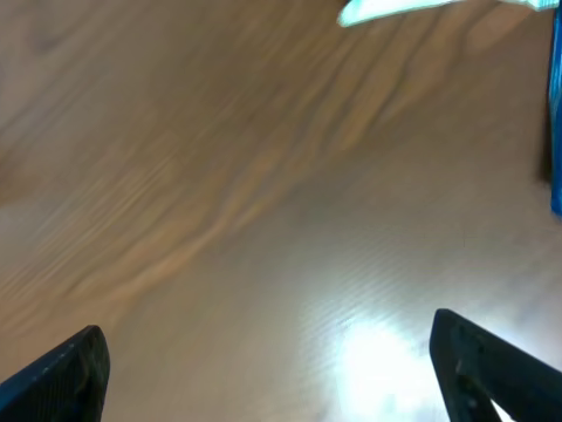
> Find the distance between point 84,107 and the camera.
34.2 centimeters
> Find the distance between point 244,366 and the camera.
35.4 centimeters
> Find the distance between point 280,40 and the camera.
28.5 centimeters
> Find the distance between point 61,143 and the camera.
35.9 centimeters
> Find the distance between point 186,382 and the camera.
37.8 centimeters
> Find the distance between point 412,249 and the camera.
29.1 centimeters
